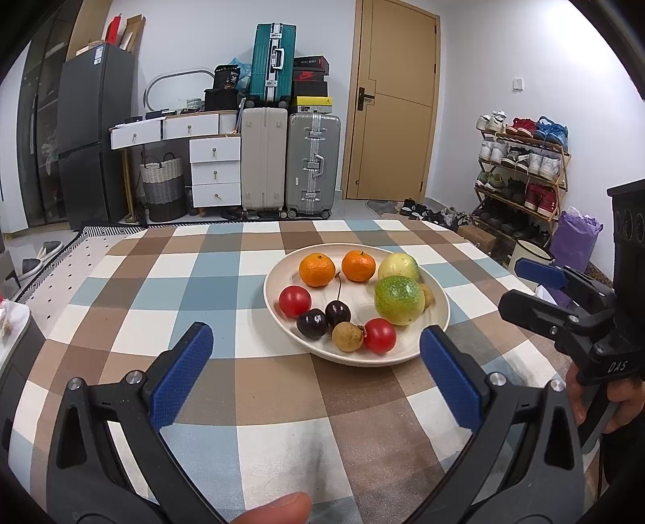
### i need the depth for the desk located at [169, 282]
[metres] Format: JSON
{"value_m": 0.30}

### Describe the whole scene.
A plate of assorted fruit sits on a table covered with a brown, blue and white checkered cloth, with black and blue grippers in the foreground. Behind it is a room with white walls, a closed tan door, stacked suitcases and a white desk with drawers. A dark fridge stands on the left and a rack full of shoes is on the right.

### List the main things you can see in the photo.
Grippers, plate of fruit, checkered tablecloth, suitcases, shoe rack, door, fridge, white drawers

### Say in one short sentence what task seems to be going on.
Hand-held grippers seem to be getting ready to pick up or arrange fruit on a plate.

